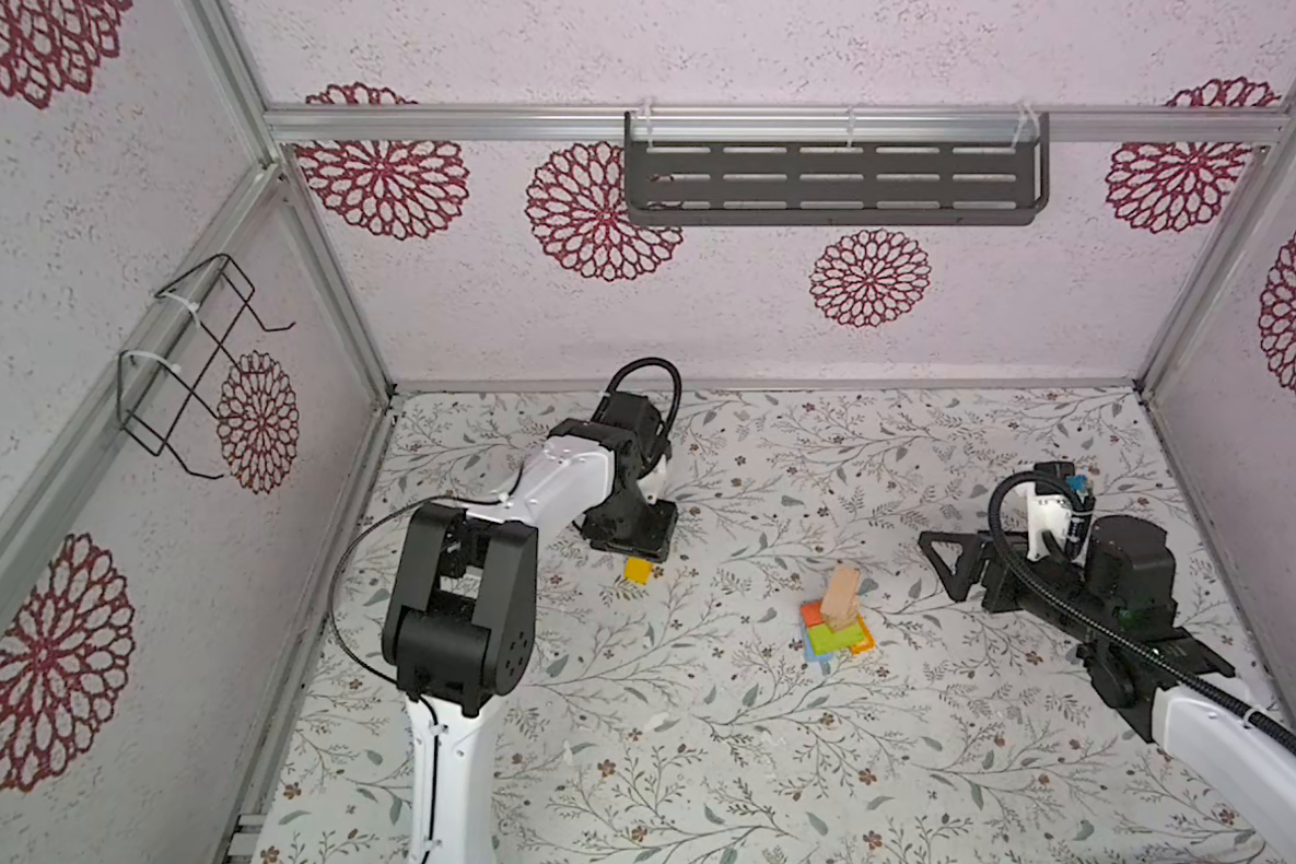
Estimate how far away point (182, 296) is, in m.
0.796
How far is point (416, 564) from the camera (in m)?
0.584
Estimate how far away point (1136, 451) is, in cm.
116.4
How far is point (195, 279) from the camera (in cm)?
82.2
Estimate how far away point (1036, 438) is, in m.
1.186
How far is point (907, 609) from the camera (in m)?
1.001
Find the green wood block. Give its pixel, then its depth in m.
(825, 640), 0.947 m
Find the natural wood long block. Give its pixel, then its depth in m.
(840, 603), 0.890 m
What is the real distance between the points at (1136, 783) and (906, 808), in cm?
24.9
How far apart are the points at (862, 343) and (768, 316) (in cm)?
15.7
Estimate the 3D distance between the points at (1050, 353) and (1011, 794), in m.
0.683
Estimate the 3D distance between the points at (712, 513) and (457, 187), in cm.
52.8
